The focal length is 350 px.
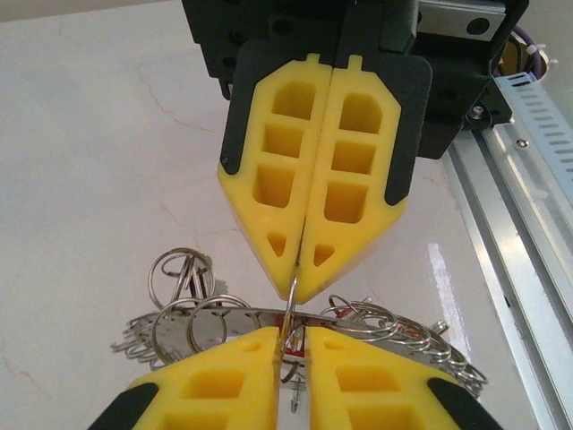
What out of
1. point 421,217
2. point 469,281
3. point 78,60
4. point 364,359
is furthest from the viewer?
point 78,60

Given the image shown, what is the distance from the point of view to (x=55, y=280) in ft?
0.99

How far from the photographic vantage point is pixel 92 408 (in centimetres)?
24.2

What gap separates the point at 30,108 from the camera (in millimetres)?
440

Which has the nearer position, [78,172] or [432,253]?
[432,253]

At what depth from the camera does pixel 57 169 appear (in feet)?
1.23

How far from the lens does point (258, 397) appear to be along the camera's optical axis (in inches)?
2.35

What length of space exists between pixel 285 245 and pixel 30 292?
0.995 feet

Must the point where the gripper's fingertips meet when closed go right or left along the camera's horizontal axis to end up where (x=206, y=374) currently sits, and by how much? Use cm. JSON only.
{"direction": "left", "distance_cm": 1.8}

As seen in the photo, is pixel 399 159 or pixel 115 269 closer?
pixel 399 159

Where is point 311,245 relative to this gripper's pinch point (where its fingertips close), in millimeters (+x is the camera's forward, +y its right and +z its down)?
(-1, 5, -27)

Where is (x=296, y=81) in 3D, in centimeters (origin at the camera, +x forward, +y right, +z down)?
(9.6, 0.3, -3.6)

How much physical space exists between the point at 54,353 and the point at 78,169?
0.627 ft

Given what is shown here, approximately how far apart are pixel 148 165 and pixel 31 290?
153mm

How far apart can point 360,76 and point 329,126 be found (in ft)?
0.05

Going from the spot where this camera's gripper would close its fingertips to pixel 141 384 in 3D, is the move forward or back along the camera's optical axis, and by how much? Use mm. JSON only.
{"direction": "back", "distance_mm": 30}

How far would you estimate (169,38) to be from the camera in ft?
1.62

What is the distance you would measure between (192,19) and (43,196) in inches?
13.00

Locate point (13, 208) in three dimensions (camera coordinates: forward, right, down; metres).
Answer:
(0.351, -0.276, -0.006)

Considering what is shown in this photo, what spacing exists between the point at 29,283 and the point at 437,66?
0.35 m

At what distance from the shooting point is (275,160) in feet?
0.31

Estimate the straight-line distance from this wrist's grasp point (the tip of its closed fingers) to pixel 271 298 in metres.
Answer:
0.18

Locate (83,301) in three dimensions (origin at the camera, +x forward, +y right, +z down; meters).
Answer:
(0.287, -0.167, 0.072)

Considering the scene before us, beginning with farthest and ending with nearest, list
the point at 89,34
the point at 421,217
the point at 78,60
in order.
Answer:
the point at 89,34
the point at 78,60
the point at 421,217

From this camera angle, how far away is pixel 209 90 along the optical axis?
419 mm

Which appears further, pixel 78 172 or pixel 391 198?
pixel 78 172

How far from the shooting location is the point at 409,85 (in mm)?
92
